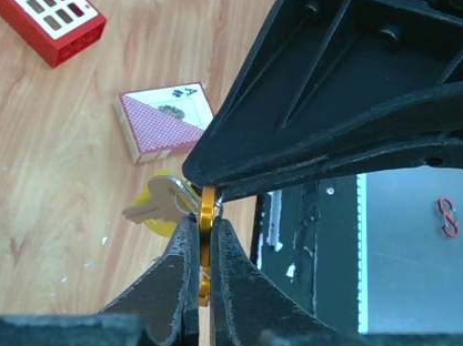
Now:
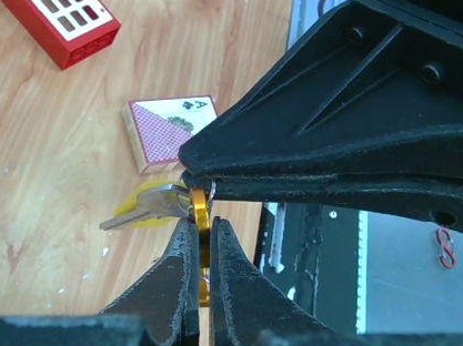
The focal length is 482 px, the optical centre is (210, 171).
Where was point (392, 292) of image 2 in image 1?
[394, 263]
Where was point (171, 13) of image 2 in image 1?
[158, 4]
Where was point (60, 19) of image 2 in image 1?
[46, 19]
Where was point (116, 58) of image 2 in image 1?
[105, 52]
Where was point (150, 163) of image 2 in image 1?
[143, 152]
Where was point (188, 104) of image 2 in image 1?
[178, 92]
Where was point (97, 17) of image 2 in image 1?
[82, 13]
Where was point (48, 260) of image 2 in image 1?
[49, 251]
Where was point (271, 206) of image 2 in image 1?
[270, 192]
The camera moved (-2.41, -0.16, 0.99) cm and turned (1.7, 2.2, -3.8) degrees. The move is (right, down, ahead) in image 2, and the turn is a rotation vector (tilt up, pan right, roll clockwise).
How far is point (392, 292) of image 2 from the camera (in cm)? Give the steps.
In image 1: (394, 263)
Lens distortion: small
Corrected for the turn = (394, 263) rotated by (-1.7, -2.2, 3.8) degrees = (367, 288)
Disparity in x = 367 − 392 = -25 px
Pixels from centre = 367 − 210 = 157 px
Depth = (focal length × move right − pixels from centre × move ahead) ÷ disparity = (482 × (-2.41) − 157 × 0.99) ÷ (-25) = (-1161.62 − 155.43) ÷ (-25) = -1317.05 ÷ (-25) = 52.7 cm
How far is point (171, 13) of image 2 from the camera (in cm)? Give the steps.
In image 1: (158, 4)
Lens distortion: small
Corrected for the turn = (158, 4) rotated by (-1.7, -2.2, 3.8) degrees = (150, 15)
Disparity in x = 150 − 171 = -21 px
Pixels from centre = 150 − 210 = -60 px
Depth = (focal length × move right − pixels from centre × move ahead) ÷ disparity = (482 × (-2.41) − (-60) × 0.99) ÷ (-21) = (-1161.62 − (-59.4)) ÷ (-21) = -1102.22 ÷ (-21) = 52.5 cm
